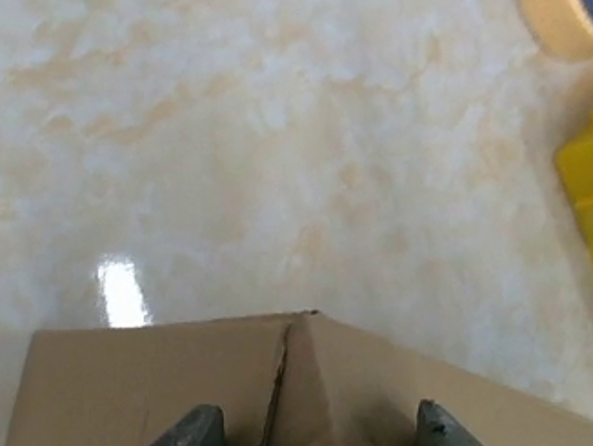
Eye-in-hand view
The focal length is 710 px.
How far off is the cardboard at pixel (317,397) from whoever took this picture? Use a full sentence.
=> The distance between the lens and the cardboard is 13.8 centimeters.
